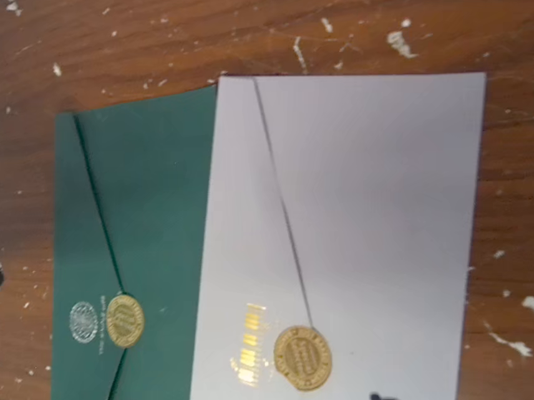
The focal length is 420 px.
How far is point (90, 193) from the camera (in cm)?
25.8
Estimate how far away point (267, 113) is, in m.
0.21
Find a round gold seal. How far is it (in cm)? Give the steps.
Pixel: (300, 348)
Edges: (285, 375), (323, 337)
Span in pixels = sqrt((323 - 285)**2 + (375 - 337)**2) = 54 px
Real span ~ 2.4 cm
Depth = focal length * real span / span in pixels = 420 * 2.4 / 54 = 18.7 cm
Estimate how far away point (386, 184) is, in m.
0.18
